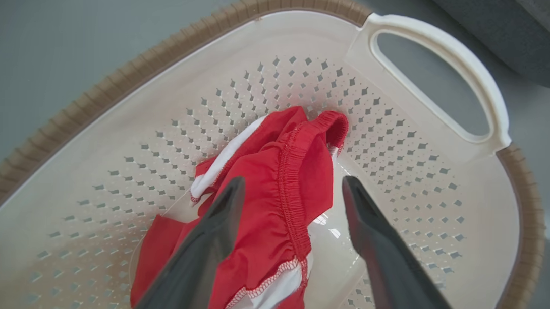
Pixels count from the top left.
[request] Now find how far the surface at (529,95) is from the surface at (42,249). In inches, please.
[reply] 23.3 inches
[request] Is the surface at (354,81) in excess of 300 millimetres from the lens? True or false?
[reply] false
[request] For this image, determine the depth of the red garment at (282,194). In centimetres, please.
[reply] 17.8 centimetres
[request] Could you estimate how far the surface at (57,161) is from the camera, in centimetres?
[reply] 13.7 centimetres
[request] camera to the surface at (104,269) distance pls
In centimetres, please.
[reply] 20.1 centimetres
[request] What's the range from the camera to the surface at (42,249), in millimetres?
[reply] 152 millimetres
